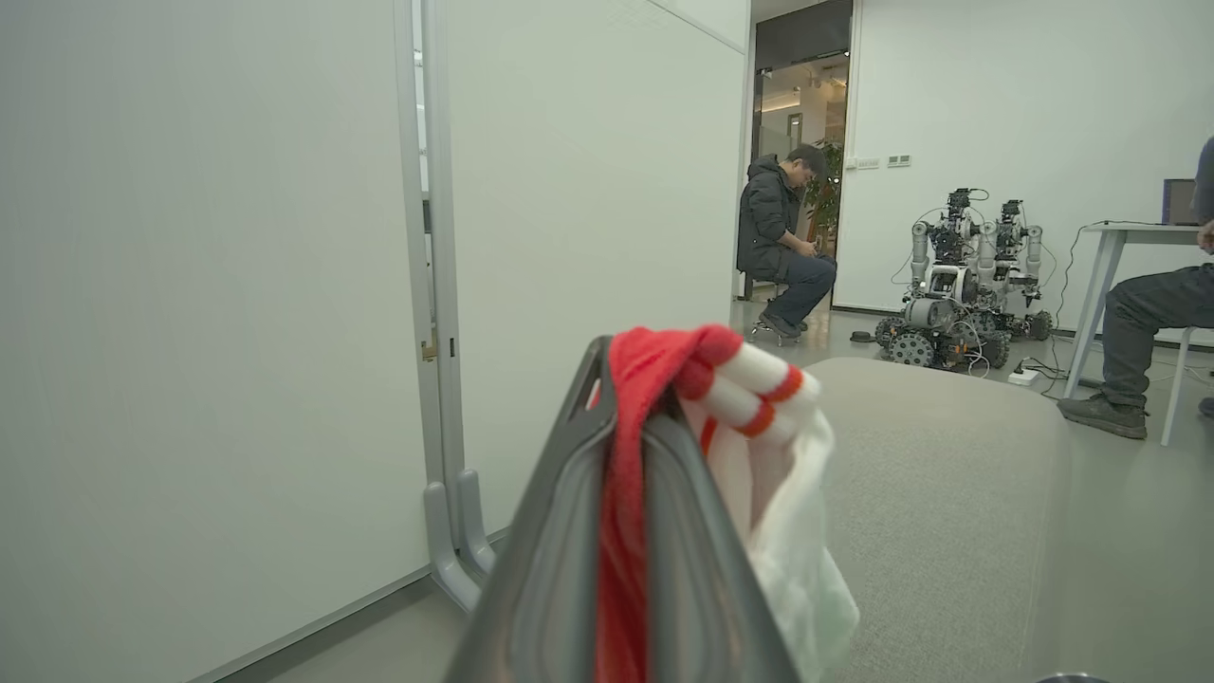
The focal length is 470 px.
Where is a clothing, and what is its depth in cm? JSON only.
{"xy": [769, 207], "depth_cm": 257.4}
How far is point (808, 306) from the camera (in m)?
2.73
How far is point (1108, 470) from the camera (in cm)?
132.8
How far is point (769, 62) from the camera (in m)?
4.17
